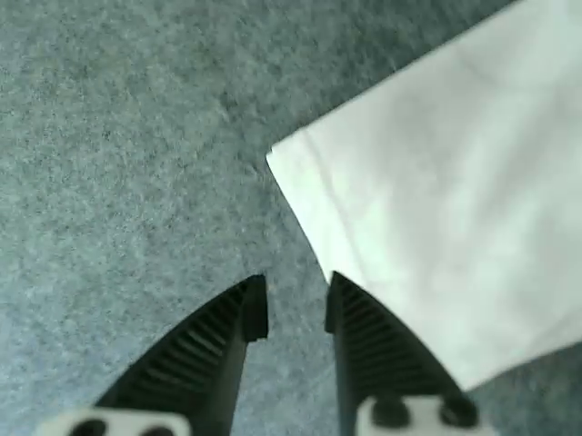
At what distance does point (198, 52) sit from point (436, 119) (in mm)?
127

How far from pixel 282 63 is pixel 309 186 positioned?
0.065 m

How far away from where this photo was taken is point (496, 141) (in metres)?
0.197

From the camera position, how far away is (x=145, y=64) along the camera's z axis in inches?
8.84

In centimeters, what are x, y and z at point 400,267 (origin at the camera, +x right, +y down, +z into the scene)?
(5.7, 2.5, 21.3)

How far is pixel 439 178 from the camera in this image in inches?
8.02

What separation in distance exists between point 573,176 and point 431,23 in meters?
0.098

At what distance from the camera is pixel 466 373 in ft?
0.700

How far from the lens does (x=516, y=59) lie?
7.50 inches

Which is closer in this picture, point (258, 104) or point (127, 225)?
point (258, 104)

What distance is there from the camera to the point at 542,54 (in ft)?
0.617

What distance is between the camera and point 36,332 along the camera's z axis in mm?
260

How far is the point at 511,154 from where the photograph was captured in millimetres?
196

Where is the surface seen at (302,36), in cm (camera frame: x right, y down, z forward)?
(0.6, -9.2, 20.7)

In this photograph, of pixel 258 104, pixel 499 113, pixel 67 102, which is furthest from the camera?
pixel 67 102

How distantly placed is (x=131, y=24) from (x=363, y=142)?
14.0 centimetres

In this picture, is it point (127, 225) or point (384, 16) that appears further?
point (127, 225)

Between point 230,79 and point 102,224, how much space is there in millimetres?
113

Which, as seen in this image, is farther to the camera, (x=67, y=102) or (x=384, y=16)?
(x=67, y=102)

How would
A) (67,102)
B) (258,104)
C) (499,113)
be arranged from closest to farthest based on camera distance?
(499,113)
(258,104)
(67,102)

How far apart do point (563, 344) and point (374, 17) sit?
0.609ft

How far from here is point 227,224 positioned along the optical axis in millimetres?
227

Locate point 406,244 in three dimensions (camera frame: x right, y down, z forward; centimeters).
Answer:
(6.0, 1.3, 21.1)
